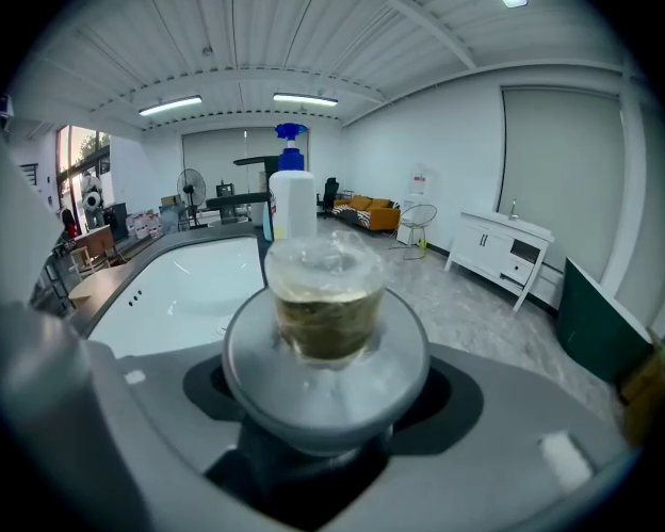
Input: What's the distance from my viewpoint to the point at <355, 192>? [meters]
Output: 4.3 m
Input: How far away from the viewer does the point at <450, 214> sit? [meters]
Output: 2.1 m
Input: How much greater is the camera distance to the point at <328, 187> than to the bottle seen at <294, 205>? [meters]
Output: 4.4 m
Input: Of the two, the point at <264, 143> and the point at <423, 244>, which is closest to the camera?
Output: The point at <423, 244>
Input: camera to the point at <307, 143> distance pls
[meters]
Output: 4.0 m
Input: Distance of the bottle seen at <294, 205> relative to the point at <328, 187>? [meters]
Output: 5.0 m
